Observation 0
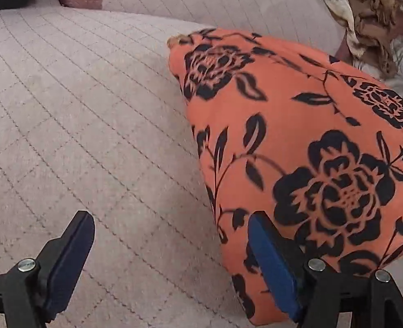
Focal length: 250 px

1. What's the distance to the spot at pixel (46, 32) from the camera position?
26.4 cm.
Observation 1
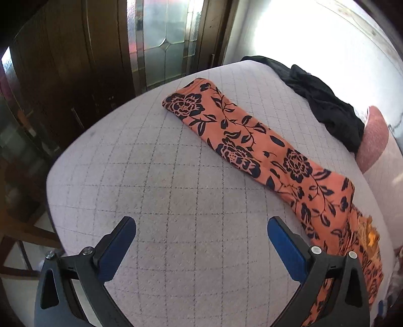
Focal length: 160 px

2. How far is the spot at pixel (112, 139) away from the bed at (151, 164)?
7.6 cm.
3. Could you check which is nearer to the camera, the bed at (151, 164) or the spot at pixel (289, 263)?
The spot at pixel (289, 263).
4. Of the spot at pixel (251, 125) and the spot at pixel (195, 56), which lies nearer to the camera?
The spot at pixel (251, 125).
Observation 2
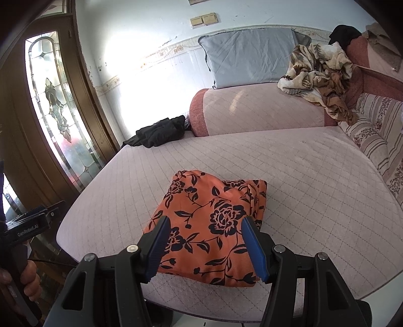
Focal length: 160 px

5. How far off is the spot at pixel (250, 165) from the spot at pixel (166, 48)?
95.2 cm.
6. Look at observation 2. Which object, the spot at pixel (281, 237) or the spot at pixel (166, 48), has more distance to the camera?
The spot at pixel (166, 48).
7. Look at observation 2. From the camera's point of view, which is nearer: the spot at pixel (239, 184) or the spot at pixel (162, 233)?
The spot at pixel (162, 233).
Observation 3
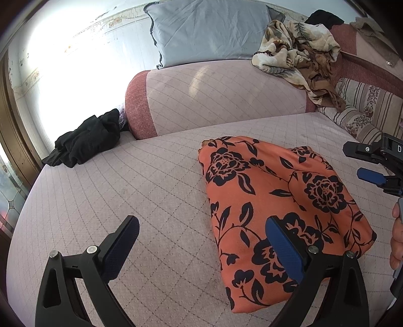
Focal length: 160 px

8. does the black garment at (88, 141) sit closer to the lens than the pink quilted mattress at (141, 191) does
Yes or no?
No.
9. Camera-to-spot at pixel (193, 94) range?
43.8 cm.
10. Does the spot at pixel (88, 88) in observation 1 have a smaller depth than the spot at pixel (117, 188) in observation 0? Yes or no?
No.
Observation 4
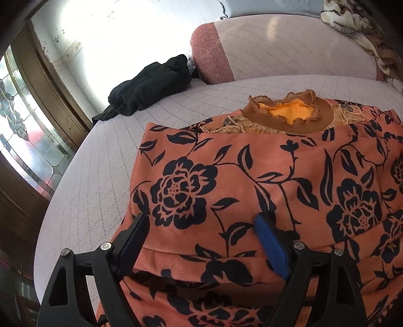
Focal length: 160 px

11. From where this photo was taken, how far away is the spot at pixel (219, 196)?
12.7 cm.
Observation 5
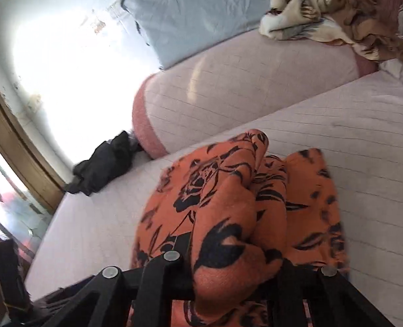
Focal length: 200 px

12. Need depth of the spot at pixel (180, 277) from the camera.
7.5 cm.
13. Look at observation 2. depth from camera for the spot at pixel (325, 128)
53.2 cm.
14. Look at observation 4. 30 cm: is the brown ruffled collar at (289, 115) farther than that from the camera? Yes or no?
No.
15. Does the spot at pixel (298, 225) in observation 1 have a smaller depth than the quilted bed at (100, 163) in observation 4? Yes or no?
Yes.
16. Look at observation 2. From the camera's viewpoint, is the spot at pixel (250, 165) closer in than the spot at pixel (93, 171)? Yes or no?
Yes.
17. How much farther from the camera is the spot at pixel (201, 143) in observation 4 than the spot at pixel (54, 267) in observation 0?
10.5 cm.
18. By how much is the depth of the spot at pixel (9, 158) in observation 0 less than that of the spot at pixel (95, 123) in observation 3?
24.2 cm.
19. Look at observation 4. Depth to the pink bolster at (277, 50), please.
28.5 cm.
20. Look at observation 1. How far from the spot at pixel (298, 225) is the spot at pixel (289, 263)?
13.3 cm.
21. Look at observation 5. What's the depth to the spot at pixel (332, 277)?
5.8 cm.
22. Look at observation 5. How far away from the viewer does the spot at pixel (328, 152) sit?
27.4 cm.
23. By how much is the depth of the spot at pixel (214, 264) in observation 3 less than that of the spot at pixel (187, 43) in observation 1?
34.6 cm.
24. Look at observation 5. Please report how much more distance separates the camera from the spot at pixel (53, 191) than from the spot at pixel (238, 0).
54.0 cm.
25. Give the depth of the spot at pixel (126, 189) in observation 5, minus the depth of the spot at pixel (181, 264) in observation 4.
43.1 cm.
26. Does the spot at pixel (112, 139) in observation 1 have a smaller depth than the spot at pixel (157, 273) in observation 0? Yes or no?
No.
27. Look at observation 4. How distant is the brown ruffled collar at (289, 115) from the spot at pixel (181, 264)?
20.9 cm.
